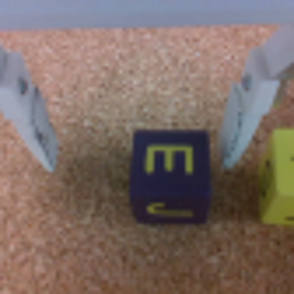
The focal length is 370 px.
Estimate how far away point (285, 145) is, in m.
0.165
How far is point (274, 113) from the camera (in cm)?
21.8
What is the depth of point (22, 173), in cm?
20.4
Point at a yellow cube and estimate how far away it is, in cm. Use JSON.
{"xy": [278, 166], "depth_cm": 16.0}
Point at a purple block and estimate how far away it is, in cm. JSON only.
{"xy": [169, 183], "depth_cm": 15.9}
